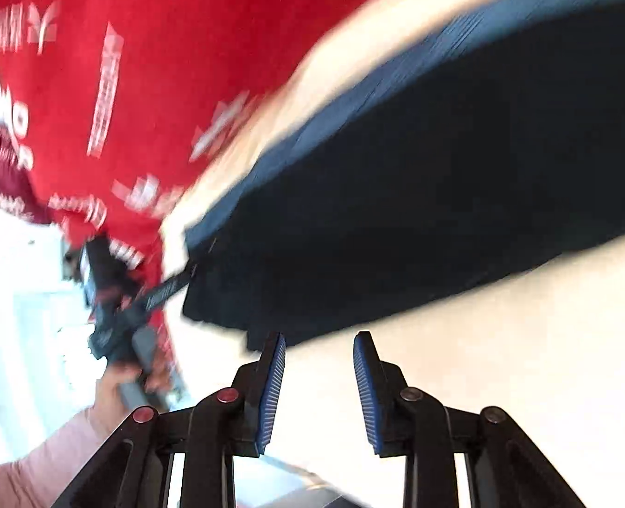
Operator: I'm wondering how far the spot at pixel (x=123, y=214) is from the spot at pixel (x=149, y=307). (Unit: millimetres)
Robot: roughly 629 millimetres
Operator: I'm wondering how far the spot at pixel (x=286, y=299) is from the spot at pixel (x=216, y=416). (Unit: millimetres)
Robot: roughly 221 millimetres
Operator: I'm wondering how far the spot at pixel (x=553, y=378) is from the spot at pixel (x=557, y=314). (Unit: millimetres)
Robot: roughly 39 millimetres
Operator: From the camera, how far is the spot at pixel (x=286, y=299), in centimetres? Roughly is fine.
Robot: Approximately 29 centimetres.
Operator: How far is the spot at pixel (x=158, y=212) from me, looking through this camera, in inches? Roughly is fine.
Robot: Estimated at 27 inches.
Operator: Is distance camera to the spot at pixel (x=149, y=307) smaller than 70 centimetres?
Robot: Yes
